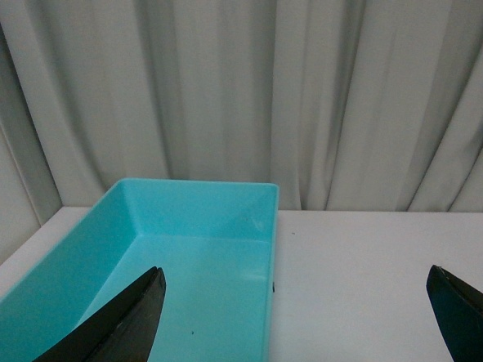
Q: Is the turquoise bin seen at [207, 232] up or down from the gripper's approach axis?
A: It's down.
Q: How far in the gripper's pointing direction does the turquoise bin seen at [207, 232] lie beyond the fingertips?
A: 35.6 centimeters along the approach axis.
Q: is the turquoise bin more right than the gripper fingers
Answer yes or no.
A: No.
